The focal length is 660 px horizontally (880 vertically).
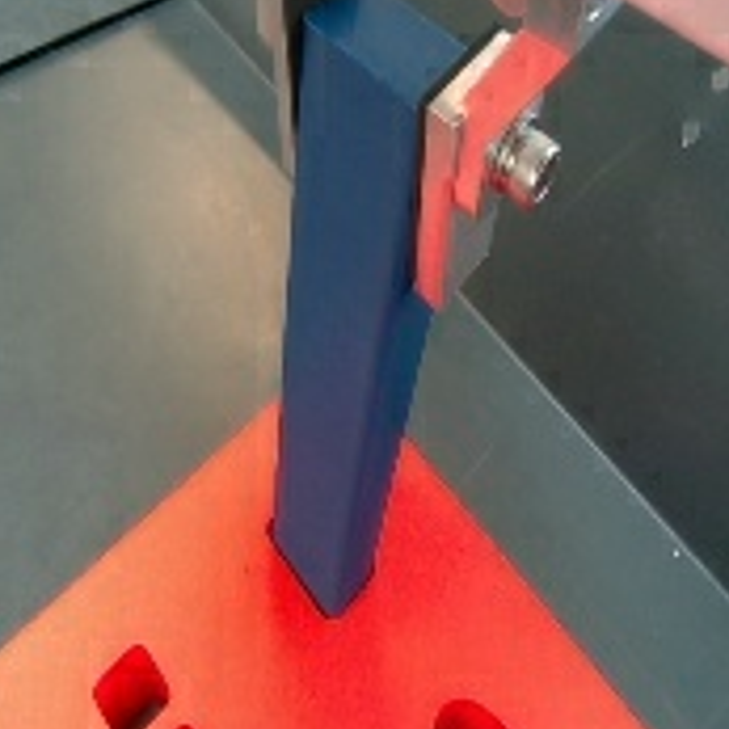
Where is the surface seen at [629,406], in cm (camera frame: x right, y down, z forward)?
(12.7, 1.5, 31.9)

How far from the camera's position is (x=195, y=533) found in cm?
23.0

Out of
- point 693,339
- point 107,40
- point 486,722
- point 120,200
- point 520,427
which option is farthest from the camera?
point 107,40

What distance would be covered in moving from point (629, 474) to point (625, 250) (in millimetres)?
84

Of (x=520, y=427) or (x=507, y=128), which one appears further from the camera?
(x=520, y=427)

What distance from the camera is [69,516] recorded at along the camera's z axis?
0.901ft

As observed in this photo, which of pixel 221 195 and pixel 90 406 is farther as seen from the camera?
pixel 221 195

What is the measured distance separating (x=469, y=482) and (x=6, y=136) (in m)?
0.296

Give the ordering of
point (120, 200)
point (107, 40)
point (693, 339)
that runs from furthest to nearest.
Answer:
point (107, 40), point (120, 200), point (693, 339)

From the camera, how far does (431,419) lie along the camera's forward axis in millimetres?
326

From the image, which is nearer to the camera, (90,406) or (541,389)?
(90,406)

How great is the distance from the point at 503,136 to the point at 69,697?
0.179m

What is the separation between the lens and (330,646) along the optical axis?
0.220 m

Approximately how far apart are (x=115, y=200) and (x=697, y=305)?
294 mm

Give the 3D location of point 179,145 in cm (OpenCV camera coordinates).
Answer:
(-11.0, -9.8, 38.3)

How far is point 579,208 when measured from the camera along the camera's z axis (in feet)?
1.015

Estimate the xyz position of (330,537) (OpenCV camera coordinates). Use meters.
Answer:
(-0.010, 0.039, 0.198)

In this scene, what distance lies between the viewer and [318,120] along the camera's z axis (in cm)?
13.0

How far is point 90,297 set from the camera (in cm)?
32.6

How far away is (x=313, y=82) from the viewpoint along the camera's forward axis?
0.418ft

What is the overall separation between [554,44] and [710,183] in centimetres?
20.3

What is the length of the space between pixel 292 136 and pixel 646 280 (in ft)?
0.703

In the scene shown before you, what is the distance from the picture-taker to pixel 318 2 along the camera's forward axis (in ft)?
0.414
